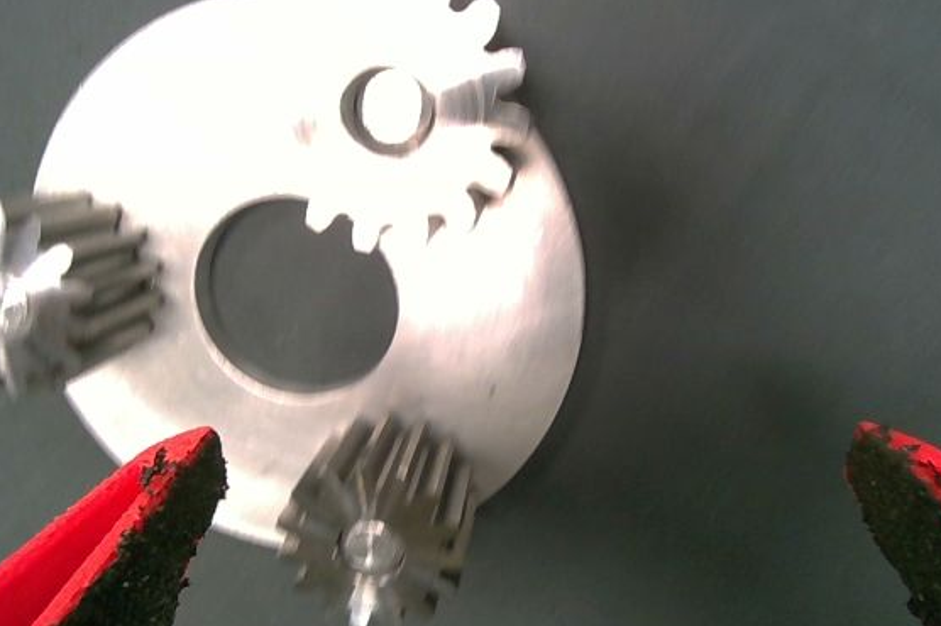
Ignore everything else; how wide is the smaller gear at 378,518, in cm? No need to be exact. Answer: The span of the smaller gear at 378,518 from edge to edge is 4 cm.
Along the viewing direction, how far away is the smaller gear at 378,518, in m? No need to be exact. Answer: The range from the camera to the smaller gear at 378,518 is 0.13 m.
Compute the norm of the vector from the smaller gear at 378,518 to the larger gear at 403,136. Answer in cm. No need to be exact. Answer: The smaller gear at 378,518 and the larger gear at 403,136 sit about 8 cm from each other.
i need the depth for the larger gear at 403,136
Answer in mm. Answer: From where the picture was taken, the larger gear at 403,136 is about 133 mm away.
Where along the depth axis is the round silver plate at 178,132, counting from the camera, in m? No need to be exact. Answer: The camera is separated from the round silver plate at 178,132 by 0.14 m.
